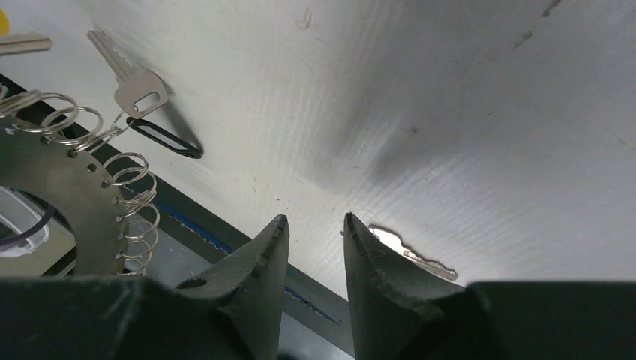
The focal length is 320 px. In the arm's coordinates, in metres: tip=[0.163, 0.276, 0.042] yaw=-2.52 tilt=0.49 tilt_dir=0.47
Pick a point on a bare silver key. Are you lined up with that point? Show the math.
Bare silver key: pixel (139, 82)
Going straight down, the gripper lands at: (340, 184)
Gap right in the picture ≈ -0.118 m
Gap up in the picture ≈ 0.031 m
Picture right, in the arm's axes = (cos(yaw), sin(yaw)) = (cos(-2.52), sin(-2.52)) = (-0.813, -0.582)
Picture up, in the arm's axes = (-sin(yaw), cos(yaw)) = (0.582, -0.813)
Move = gap right · picture right + gap up · picture up = -0.118 · (-0.813, -0.582) + 0.031 · (0.582, -0.813) = (0.114, 0.043) m
Target = tip + move = (0.163, 0.276) + (0.114, 0.043) = (0.277, 0.319) m
Distance to move = √(0.114² + 0.043²) = 0.122 m
Lined up (within 0.02 m)? 0.122 ≥ 0.02, so no
